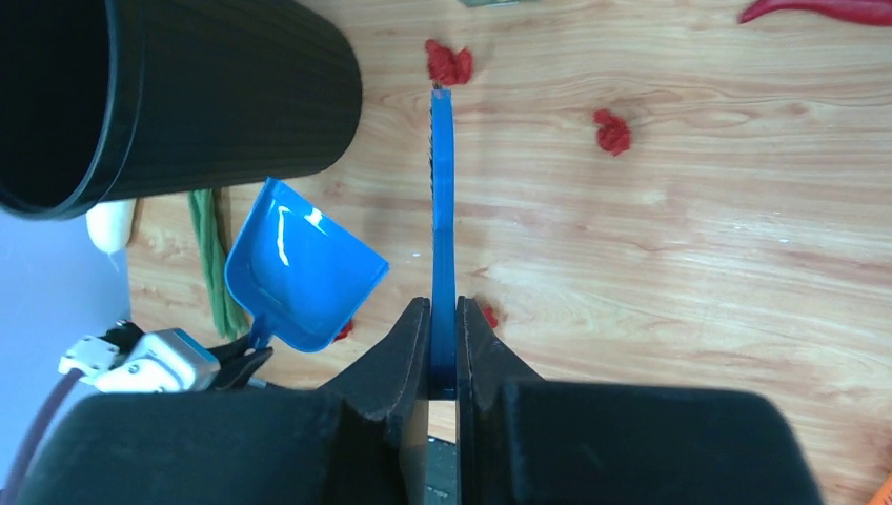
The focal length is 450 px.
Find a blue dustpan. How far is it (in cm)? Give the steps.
Pixel: (305, 273)
Opposite edges: (236, 240), (347, 324)
Apparent span = √((347 − 236)² + (324 − 240)²) = 139 px
Actual span ≈ 12.1 cm
Distance from the camera = focal length × actual span ÷ apparent span = 450 × 12.1 ÷ 139 = 39.2 cm
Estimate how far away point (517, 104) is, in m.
0.426
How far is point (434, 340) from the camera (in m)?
0.122
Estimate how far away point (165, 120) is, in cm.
28.4
